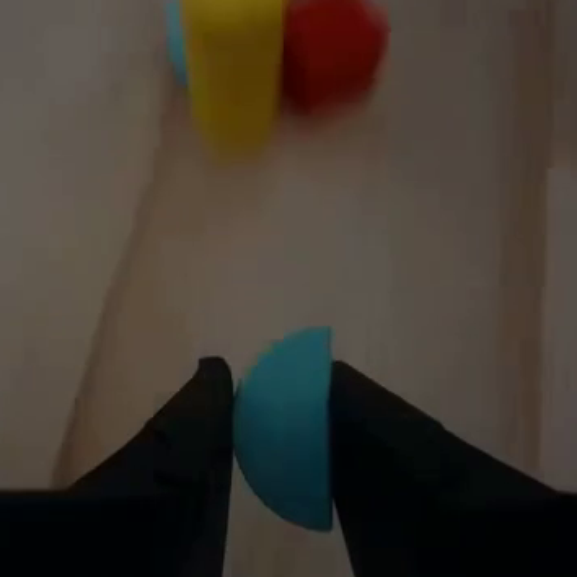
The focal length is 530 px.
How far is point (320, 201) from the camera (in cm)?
17.9
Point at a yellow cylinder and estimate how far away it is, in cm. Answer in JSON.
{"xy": [233, 26], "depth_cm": 13.5}
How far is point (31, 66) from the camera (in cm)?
20.0
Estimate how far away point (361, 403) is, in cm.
8.5
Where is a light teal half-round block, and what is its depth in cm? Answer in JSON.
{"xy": [284, 388], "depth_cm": 8.8}
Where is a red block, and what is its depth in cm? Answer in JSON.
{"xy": [334, 26], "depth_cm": 16.4}
